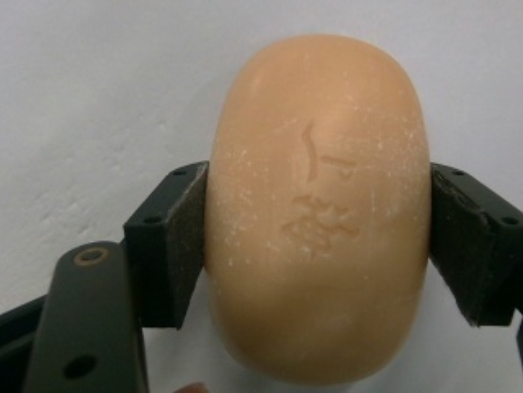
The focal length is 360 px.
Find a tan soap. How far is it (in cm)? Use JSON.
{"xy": [317, 194], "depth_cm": 8.0}
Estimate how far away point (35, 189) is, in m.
0.11
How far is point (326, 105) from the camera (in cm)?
8.6
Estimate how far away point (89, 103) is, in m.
0.12
